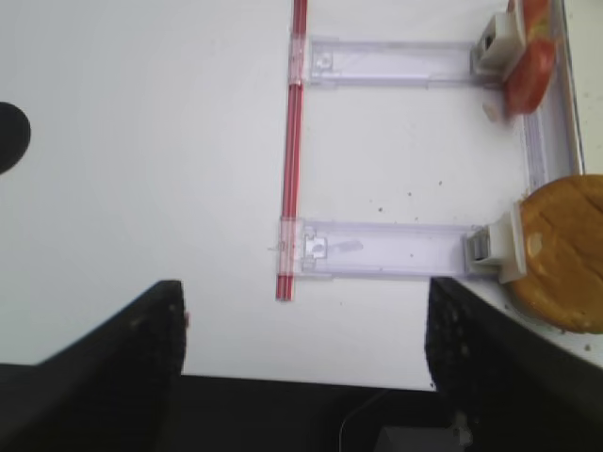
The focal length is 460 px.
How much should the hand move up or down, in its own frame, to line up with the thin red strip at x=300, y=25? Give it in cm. up by 6.8 centimeters
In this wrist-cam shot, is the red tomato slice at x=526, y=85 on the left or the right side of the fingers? right
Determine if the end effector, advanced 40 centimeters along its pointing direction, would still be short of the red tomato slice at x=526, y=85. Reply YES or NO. NO
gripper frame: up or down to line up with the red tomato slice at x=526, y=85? up
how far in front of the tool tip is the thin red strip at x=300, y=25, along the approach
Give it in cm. 27.8 centimeters
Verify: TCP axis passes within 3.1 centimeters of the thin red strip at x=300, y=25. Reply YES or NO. NO
